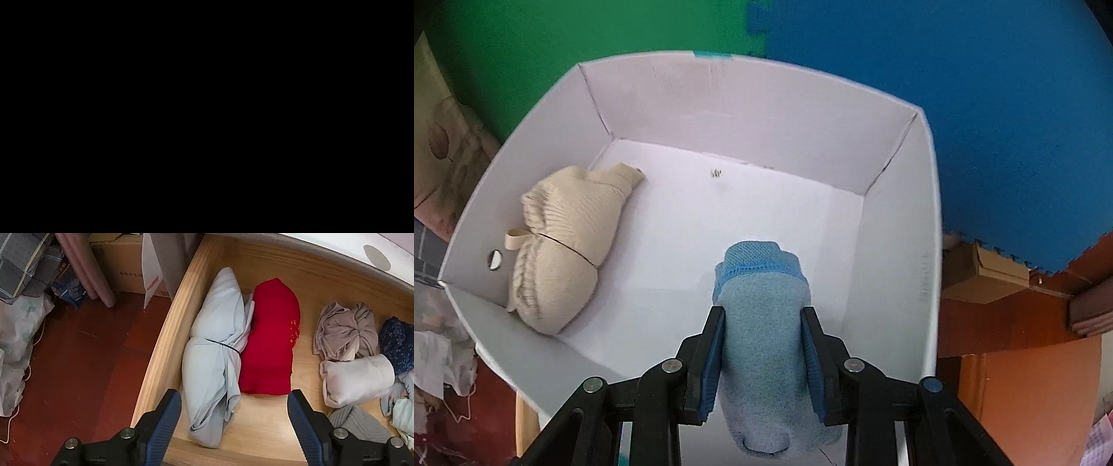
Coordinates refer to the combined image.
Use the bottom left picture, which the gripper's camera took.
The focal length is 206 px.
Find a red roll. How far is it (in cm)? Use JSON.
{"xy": [270, 339], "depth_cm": 20.8}
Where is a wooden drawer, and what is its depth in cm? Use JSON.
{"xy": [155, 363], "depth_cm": 15.8}
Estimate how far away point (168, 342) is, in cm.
16.7
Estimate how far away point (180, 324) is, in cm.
17.7
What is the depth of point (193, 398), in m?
0.175
